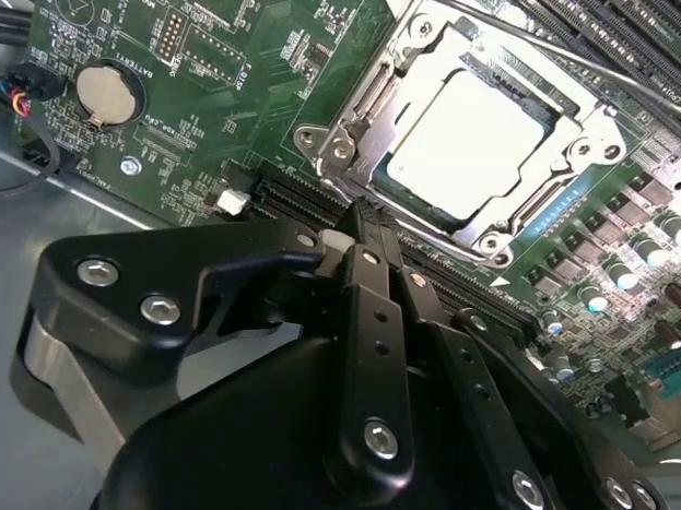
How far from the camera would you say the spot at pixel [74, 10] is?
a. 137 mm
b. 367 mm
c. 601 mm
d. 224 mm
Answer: a
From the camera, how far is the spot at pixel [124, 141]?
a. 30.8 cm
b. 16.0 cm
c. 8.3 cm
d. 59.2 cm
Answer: b
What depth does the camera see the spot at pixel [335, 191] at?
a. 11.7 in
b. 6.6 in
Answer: b
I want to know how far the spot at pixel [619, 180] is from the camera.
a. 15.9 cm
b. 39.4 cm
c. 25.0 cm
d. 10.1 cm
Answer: a
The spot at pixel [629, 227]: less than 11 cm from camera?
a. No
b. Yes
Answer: a
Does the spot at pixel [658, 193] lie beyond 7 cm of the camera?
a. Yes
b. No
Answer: a
